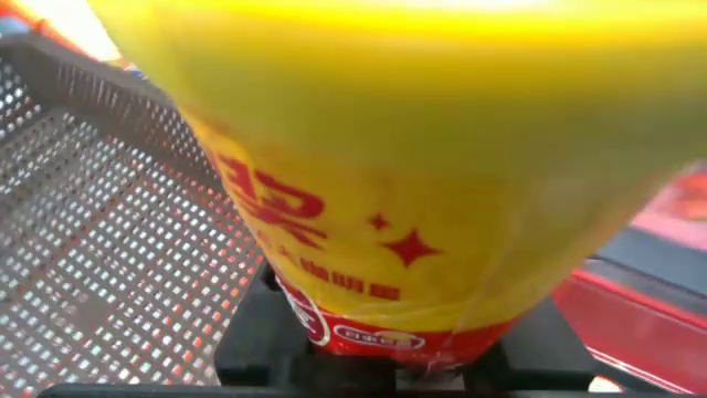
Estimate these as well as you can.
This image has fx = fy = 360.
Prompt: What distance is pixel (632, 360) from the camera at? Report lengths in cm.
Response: about 15.2 cm

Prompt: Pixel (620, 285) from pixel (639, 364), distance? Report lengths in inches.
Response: about 1.4 in

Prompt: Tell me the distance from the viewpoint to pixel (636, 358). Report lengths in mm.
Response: about 150 mm

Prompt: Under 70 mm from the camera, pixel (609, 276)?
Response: no

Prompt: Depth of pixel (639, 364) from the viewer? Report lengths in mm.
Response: about 151 mm

